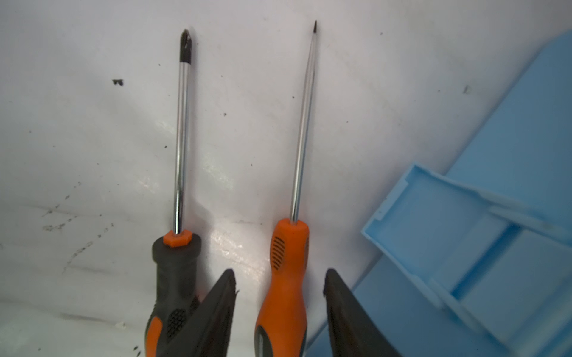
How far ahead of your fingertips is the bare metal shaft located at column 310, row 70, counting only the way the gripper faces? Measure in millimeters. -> About 58 mm.
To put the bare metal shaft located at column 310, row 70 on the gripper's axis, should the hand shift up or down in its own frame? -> Up.
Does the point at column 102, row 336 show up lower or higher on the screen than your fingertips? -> Lower.
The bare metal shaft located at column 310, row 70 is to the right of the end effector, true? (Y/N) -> Y
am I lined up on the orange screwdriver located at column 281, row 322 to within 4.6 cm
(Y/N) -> Y
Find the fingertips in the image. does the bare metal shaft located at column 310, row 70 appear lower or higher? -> Higher.
